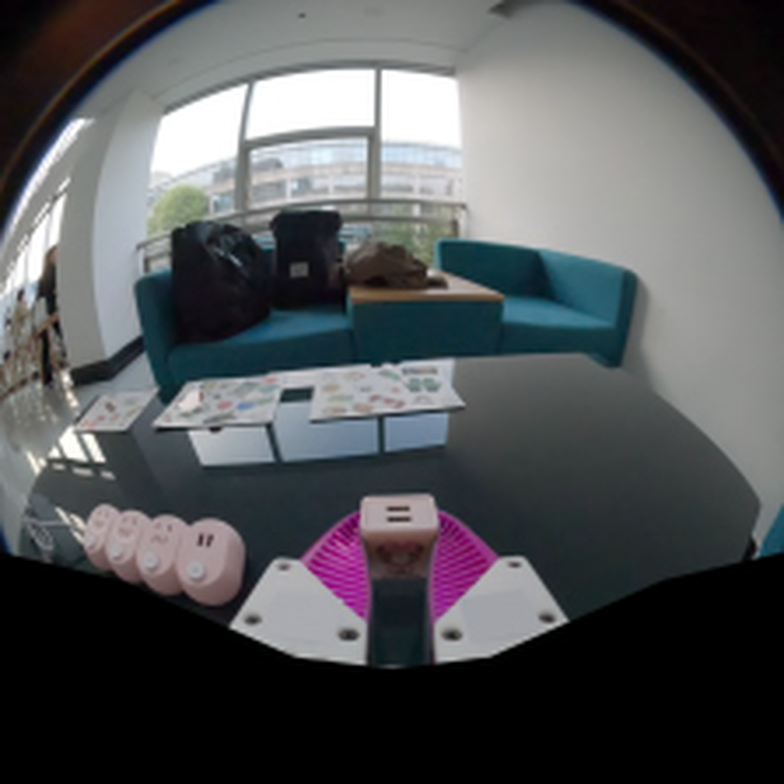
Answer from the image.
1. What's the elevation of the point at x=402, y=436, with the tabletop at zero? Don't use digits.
zero centimetres
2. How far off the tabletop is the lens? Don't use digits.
twenty-two centimetres
